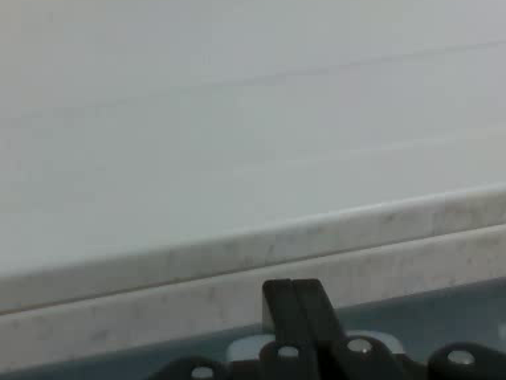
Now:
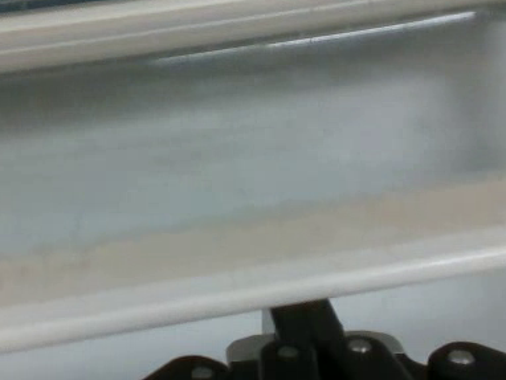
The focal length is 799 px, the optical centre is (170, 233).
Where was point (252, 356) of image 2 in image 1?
on the gripper
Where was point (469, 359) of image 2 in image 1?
on the gripper
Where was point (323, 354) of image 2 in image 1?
on the gripper
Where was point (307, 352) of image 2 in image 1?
on the gripper
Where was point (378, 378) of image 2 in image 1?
on the gripper
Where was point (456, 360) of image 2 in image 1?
on the gripper
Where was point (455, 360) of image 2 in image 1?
on the gripper
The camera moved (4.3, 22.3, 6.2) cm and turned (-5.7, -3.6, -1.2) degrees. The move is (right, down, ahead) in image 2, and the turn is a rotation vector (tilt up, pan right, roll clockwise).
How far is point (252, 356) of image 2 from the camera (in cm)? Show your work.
Same point in image 1: it moves with the camera, so can't triangulate
Estimated depth: about 15.8 cm
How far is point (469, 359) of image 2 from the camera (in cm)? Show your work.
Same point in image 1: it moves with the camera, so can't triangulate
Estimated depth: about 14.5 cm
